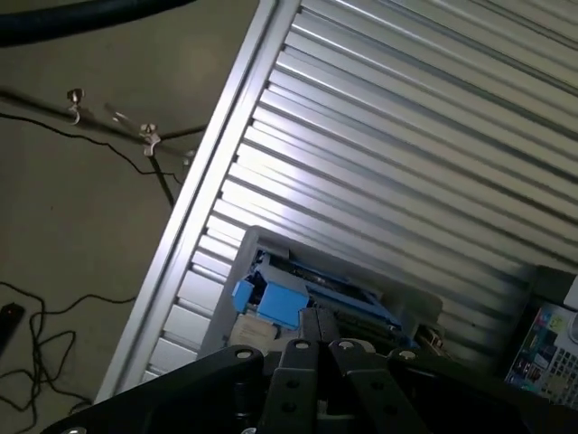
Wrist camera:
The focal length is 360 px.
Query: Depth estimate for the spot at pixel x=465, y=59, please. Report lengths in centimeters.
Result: 35.5 centimeters
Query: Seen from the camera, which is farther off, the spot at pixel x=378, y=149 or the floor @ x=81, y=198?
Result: the floor @ x=81, y=198
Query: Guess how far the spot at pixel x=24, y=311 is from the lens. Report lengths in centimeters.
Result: 125.9 centimeters
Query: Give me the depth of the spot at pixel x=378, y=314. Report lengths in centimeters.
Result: 24.8 centimeters
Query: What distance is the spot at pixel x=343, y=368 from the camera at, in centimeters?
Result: 9.5 centimeters
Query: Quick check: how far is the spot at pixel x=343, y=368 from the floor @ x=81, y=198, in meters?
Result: 1.376 meters
